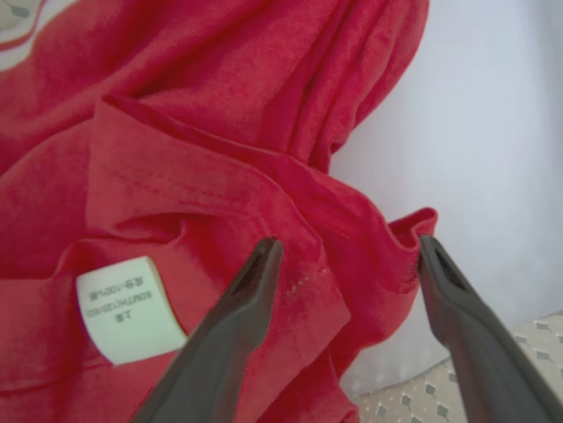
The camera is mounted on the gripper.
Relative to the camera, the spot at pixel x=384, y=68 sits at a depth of 4.6 in.
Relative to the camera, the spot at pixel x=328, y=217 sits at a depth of 4.6 in.
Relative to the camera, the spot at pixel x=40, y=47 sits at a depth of 4.8 in.
